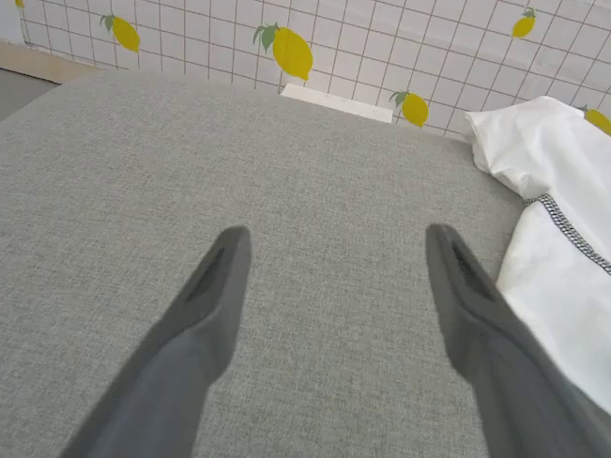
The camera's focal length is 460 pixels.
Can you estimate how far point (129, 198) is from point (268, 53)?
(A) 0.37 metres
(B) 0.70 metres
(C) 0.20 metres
B
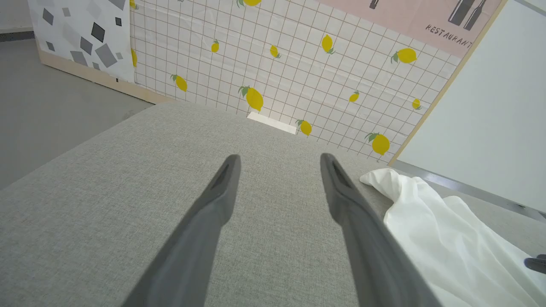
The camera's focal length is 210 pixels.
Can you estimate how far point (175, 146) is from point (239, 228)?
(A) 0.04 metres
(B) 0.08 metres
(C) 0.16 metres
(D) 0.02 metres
C
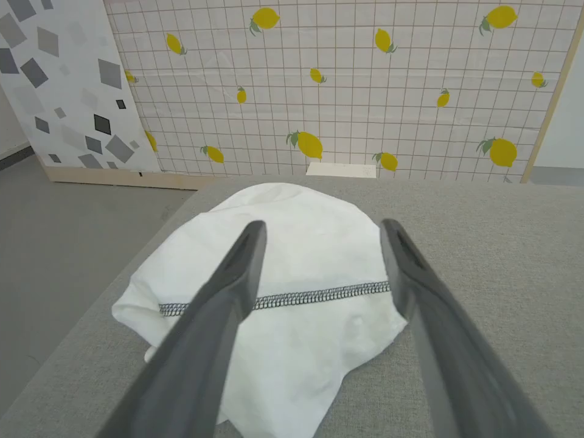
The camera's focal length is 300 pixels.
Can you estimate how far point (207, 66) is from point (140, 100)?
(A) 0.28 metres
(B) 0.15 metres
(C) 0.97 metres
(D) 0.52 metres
A
